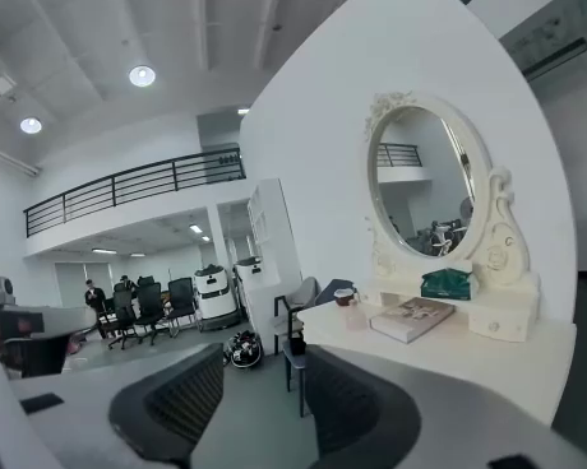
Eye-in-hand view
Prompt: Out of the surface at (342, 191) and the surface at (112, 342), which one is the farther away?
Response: The surface at (112, 342).

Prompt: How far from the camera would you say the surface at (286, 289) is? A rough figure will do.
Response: 1.9 meters.

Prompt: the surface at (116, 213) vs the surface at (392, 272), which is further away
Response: The surface at (116, 213).

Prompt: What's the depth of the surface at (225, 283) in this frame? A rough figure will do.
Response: 2.8 meters.

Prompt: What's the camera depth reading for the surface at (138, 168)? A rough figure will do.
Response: 3.3 meters.

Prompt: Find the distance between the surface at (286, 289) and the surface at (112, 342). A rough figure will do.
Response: 3.1 meters.

